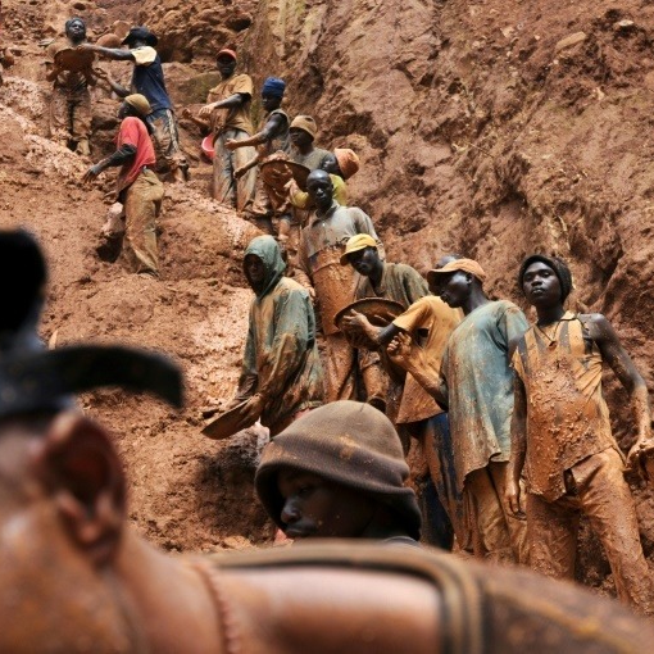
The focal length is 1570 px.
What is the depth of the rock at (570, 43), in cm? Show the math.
Edges: (554, 49), (586, 35)
Actual span ≈ 33.2 cm
Span in the image = √((586 - 554)² + (49 - 35)²) = 35 px
Depth = focal length × actual span / span in the image = 1570 × 33.2 / 35 = 1489.3 cm
